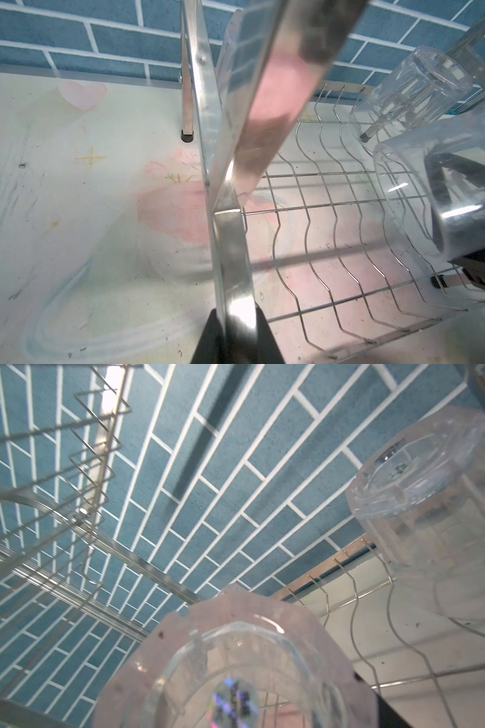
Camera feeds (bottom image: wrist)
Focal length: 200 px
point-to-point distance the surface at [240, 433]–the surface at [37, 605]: 69.8 cm
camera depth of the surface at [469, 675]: 14.2 cm
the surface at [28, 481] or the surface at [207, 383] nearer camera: The surface at [207, 383]
